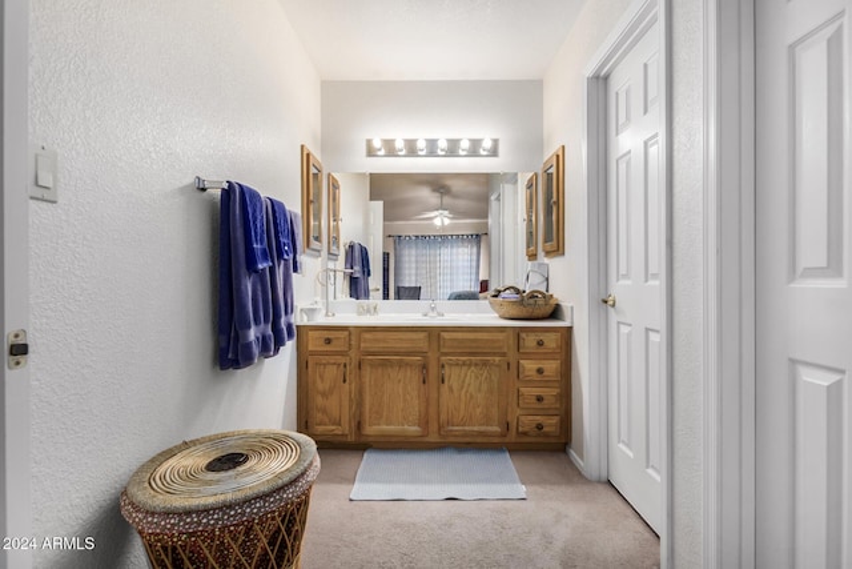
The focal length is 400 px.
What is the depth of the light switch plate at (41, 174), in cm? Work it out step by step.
Opposite edges: (43, 146), (43, 201)
Real size ≈ 11.4 cm
Size in the image = 201 - 146 = 55 px
Distance from the camera = focal length * real size / size in the image = 400 * 11.4 / 55 = 82.9 cm
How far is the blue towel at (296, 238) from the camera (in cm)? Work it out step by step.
Opposite edges: (294, 211), (297, 273)
Real size ≈ 34.2 cm
Size in the image = sqrt((297 - 294)^2 + (273 - 211)^2) = 62 px
Distance from the camera = focal length * real size / size in the image = 400 * 34.2 / 62 = 220.6 cm
